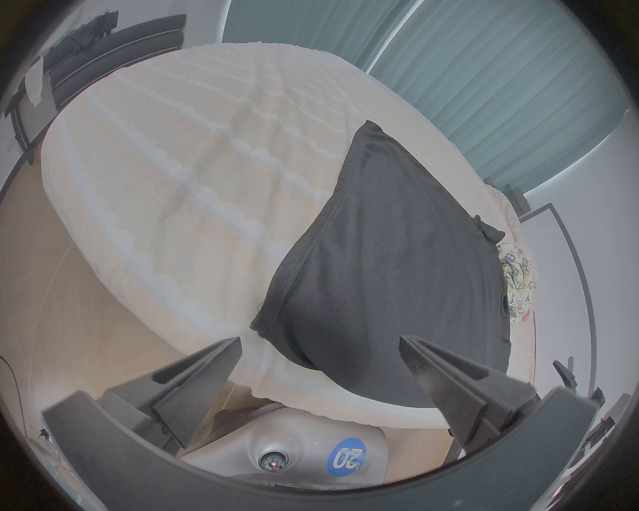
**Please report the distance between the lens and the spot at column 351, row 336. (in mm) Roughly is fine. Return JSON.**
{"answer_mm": 131}

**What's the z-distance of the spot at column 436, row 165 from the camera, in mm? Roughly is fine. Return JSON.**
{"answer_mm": 419}

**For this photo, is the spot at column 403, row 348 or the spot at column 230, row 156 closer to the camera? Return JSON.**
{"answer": "spot at column 403, row 348"}

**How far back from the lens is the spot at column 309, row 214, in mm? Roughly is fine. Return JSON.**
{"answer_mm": 164}

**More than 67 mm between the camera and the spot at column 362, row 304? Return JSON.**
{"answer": true}

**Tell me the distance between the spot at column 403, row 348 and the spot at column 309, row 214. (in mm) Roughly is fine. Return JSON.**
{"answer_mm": 134}

